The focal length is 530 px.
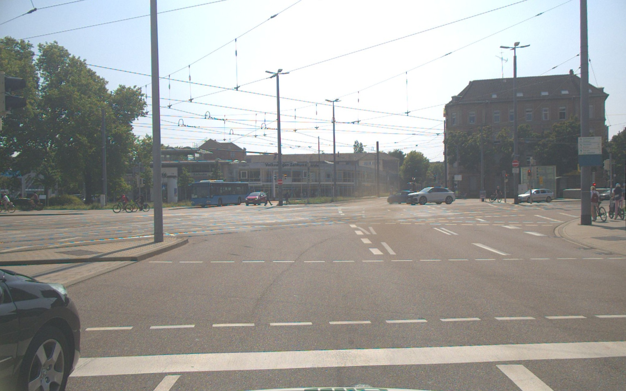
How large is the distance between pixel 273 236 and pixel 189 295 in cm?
1050

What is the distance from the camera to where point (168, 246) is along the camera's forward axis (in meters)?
13.9

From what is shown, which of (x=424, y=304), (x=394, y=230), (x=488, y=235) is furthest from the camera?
(x=394, y=230)

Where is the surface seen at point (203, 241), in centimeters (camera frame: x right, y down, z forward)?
(-363, 148, 1669)

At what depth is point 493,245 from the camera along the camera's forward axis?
15758 millimetres

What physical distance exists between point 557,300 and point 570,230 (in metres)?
14.4

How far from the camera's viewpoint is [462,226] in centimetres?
2275

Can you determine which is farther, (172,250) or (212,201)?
(212,201)

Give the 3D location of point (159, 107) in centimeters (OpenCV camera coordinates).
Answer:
(-457, -234, 1520)

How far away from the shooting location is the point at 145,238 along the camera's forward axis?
17.6m

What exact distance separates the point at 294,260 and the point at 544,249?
749 centimetres

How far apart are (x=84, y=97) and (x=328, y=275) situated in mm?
63491

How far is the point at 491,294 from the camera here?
321 inches

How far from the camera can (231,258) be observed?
1243 cm

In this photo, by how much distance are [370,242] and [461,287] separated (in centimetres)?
776

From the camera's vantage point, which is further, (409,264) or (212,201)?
(212,201)

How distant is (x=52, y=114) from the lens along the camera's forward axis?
205 feet

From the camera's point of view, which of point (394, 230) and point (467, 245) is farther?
point (394, 230)

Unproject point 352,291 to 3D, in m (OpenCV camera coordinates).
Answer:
(0.55, 1.51, 8.45)

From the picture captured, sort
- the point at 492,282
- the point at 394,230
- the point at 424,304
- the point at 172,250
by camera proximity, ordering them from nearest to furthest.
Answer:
the point at 424,304 → the point at 492,282 → the point at 172,250 → the point at 394,230

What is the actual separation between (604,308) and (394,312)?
9.74ft

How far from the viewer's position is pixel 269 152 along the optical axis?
5696cm

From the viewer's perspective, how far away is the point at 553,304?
24.1 feet
